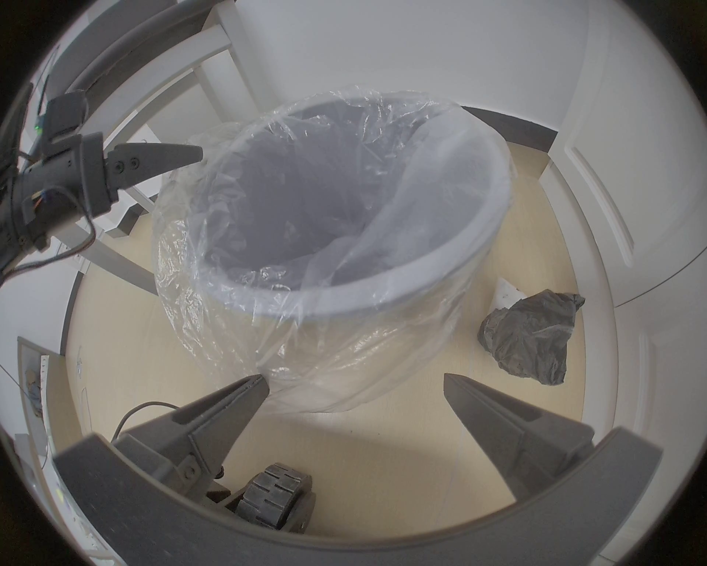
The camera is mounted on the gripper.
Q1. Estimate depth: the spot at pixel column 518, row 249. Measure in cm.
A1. 30.1cm.

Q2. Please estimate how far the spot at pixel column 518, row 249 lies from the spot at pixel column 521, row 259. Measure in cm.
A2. 2.3cm.

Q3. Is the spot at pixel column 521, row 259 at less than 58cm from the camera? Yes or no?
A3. Yes.

